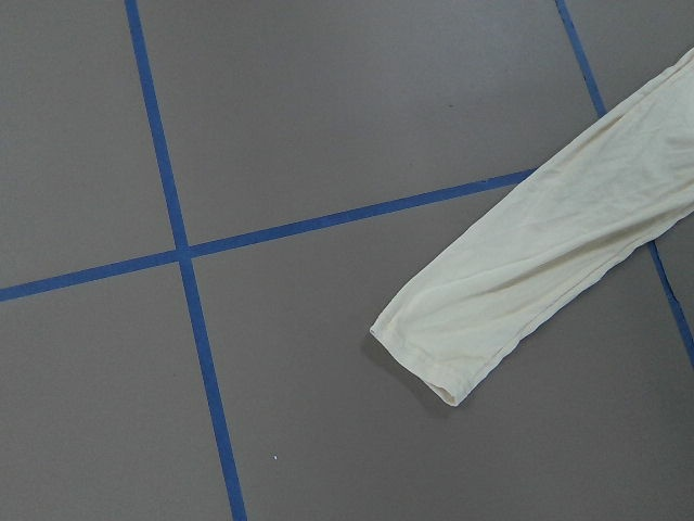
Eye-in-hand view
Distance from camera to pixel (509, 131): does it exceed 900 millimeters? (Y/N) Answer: N.
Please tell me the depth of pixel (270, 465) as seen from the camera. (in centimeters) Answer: 38.2 centimeters.
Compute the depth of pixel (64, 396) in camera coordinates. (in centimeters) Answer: 37.5 centimeters.
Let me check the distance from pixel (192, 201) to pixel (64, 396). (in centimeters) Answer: 17.7 centimeters.
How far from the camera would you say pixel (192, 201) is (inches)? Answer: 16.4 inches.
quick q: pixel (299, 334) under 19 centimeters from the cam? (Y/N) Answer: N.
